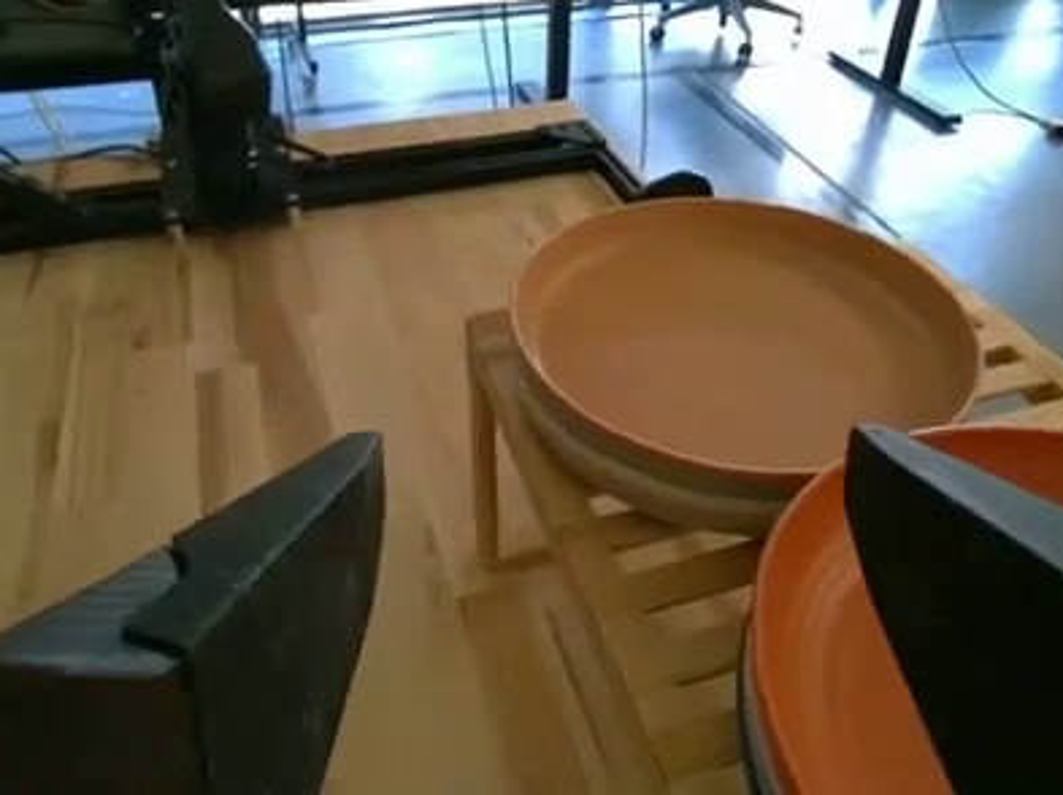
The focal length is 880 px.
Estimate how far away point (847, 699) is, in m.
0.224
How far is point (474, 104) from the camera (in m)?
3.144
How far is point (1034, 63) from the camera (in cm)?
360.3
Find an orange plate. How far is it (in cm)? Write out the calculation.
Pixel: (731, 328)
Edge pixels: (517, 339), (975, 339)
Size in pixels = 975 - 517 = 458 px
True size ~ 18.3 cm
Depth = focal length * true size / size in pixels = 880 * 18.3 / 458 = 35.2 cm
